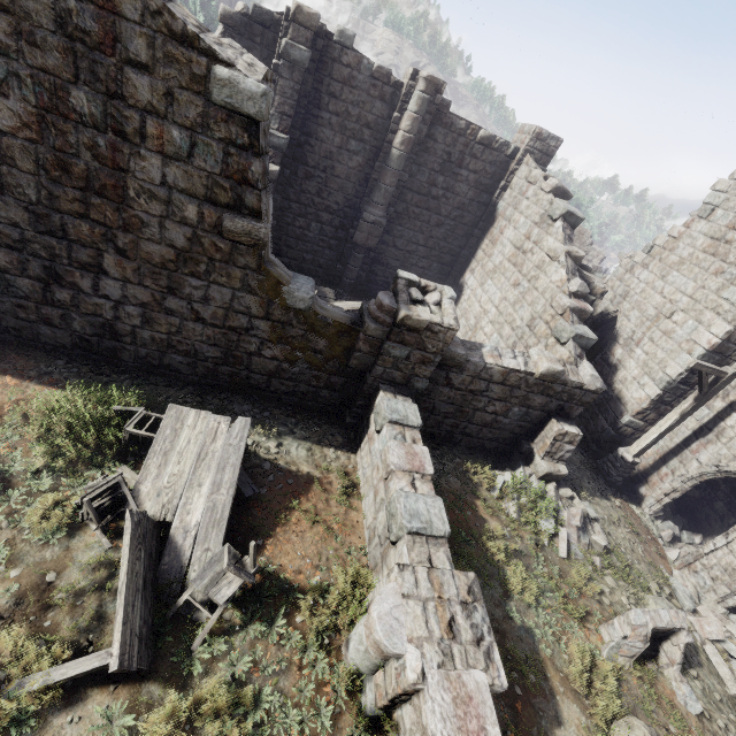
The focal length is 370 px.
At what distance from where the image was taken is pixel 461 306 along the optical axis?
51.6 ft

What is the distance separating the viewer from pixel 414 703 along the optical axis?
163 inches

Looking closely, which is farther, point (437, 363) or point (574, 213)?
point (574, 213)

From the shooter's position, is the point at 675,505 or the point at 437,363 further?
the point at 675,505

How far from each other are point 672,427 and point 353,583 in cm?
1059

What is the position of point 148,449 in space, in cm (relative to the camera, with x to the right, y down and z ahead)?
(-387, 143, 650)

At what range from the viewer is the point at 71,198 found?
589cm

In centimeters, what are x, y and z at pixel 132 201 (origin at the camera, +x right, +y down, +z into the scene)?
(-382, -270, 598)

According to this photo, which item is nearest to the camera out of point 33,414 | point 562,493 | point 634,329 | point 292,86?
point 33,414

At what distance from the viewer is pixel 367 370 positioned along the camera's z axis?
8.27 metres

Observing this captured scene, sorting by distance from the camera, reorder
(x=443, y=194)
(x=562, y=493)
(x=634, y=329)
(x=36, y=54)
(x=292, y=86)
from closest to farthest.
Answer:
(x=36, y=54)
(x=562, y=493)
(x=292, y=86)
(x=634, y=329)
(x=443, y=194)

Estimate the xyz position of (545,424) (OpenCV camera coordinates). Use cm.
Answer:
(477, 153, 988)

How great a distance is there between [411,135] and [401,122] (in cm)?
54

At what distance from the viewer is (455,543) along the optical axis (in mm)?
7484

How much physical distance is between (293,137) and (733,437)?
54.9 feet

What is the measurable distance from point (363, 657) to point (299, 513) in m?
2.52

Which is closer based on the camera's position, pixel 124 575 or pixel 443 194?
pixel 124 575

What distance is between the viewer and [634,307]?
13.8 meters

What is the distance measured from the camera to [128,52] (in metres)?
4.89

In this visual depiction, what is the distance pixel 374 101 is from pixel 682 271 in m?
12.1

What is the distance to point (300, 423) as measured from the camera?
8602 mm

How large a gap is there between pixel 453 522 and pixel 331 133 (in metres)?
13.6

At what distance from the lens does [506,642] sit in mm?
6199
